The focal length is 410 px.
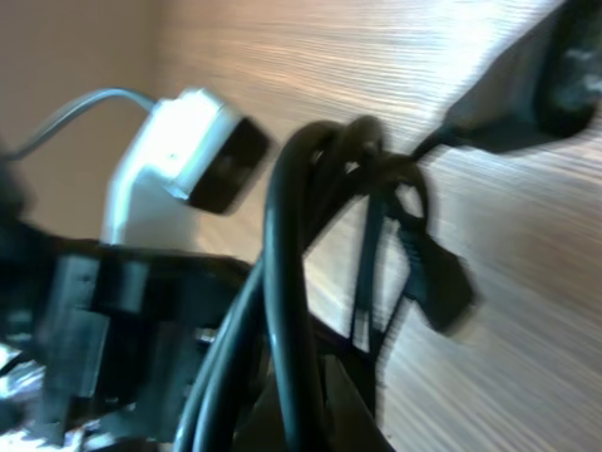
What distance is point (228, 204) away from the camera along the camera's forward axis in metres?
0.18

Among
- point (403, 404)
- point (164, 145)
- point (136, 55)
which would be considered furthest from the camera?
point (136, 55)

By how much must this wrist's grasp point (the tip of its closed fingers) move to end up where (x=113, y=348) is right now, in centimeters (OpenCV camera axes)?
(-6.5, 0.6, 4.2)

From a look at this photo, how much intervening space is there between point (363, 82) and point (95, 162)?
60.9 centimetres

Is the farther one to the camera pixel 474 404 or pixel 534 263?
pixel 474 404

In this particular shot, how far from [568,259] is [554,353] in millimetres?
47

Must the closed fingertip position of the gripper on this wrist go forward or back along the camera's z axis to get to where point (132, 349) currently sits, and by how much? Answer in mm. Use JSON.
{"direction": "forward", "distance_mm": 49}

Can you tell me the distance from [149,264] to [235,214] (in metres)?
0.34

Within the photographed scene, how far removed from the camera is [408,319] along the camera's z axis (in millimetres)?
272

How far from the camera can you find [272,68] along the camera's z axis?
0.41 metres

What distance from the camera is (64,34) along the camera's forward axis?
2.117 feet

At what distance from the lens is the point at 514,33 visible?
21.1 cm

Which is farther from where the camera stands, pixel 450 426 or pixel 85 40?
pixel 85 40

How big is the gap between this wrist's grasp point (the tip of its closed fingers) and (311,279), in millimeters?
264

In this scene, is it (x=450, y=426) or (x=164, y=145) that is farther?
(x=450, y=426)

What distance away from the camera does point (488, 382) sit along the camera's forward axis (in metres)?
0.23

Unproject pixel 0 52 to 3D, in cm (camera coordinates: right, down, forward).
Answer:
(-44.8, -25.9, 61.2)

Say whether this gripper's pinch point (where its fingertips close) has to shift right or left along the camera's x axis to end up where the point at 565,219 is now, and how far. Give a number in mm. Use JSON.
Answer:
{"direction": "right", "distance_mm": 126}

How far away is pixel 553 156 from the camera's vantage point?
0.20 meters

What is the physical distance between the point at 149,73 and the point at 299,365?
0.78m

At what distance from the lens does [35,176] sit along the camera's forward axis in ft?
2.30

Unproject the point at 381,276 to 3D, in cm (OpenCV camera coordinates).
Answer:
(5.8, 3.6, 29.0)

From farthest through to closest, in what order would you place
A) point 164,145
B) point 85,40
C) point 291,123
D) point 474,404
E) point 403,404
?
point 85,40, point 291,123, point 403,404, point 474,404, point 164,145

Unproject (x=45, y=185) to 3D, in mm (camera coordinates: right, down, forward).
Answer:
(-443, -71, 714)

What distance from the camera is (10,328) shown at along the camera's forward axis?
16.5 cm

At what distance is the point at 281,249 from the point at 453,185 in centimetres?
20.5

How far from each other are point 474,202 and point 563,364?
94 millimetres
